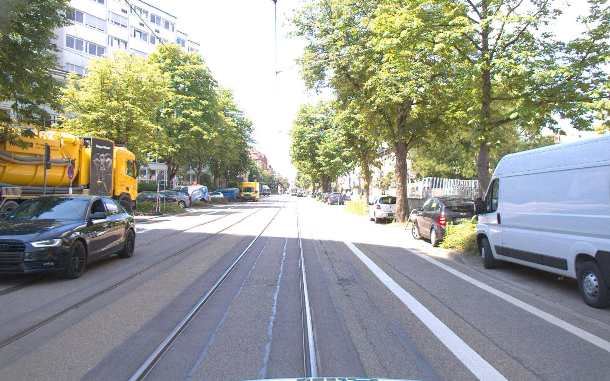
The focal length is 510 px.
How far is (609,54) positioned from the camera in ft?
40.6

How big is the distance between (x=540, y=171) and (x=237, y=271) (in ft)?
19.4

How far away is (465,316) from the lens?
6.74m

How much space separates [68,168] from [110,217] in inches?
441

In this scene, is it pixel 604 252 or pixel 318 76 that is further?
pixel 318 76

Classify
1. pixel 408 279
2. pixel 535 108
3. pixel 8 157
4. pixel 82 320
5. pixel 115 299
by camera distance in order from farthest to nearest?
pixel 8 157
pixel 535 108
pixel 408 279
pixel 115 299
pixel 82 320

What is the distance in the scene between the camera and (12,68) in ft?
57.1

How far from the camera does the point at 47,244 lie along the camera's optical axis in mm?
8783

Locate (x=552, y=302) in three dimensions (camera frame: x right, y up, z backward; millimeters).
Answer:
(3861, -1752, -8182)

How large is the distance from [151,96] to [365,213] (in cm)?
1718

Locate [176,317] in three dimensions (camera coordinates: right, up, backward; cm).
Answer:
(-163, -152, -629)

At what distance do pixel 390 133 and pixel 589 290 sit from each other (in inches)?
651

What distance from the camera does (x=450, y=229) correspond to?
14.7 metres

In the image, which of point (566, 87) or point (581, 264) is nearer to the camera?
point (581, 264)

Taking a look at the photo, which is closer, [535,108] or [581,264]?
[581,264]

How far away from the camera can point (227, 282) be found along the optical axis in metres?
8.90

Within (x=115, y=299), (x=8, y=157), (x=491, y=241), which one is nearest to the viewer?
(x=115, y=299)

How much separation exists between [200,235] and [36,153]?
7764mm

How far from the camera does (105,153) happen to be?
24.5m

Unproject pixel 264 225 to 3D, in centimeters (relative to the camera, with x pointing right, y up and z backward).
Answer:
(-210, -169, -2359)

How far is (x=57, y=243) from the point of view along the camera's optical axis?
29.2 feet

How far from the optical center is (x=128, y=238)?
1113 centimetres

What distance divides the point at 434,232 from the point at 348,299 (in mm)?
9200
